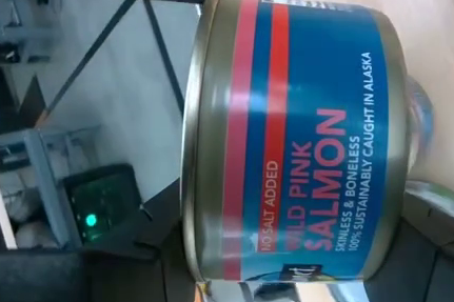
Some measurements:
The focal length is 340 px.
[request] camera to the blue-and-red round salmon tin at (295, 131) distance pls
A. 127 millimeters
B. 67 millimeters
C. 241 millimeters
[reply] B
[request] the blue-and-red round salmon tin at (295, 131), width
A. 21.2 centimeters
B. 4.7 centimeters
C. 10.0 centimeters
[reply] B
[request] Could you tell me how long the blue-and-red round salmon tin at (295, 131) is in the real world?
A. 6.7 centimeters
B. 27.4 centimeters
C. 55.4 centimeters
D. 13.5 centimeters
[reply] A
